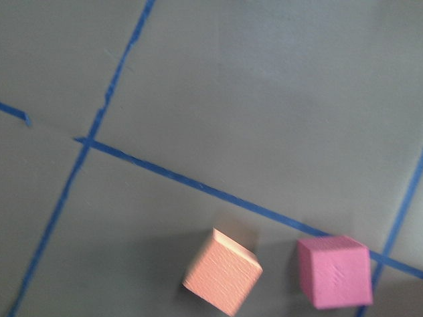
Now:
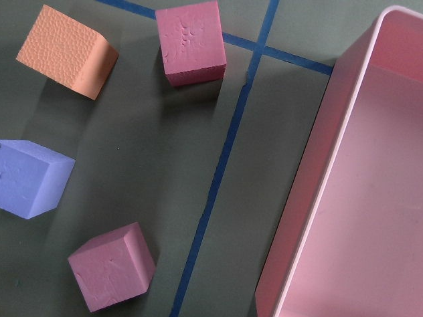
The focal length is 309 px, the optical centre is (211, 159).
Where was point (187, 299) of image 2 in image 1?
out of view
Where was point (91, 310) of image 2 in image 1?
out of view
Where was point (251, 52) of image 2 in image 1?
[376, 262]
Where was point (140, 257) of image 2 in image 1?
out of view
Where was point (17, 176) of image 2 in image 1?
out of view
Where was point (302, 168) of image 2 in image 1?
out of view
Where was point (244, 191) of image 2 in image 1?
out of view
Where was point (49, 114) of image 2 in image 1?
[185, 303]
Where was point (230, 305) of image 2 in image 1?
out of view
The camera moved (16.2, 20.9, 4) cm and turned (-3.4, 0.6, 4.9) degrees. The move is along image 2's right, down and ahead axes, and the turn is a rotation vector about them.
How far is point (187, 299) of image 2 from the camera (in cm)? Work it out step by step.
Match in image 1: out of view, so can't triangulate
Depth by eye ≈ 36.2 cm
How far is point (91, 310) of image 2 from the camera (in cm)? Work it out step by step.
Match in image 1: out of view, so can't triangulate
Depth by eye ≈ 30.3 cm
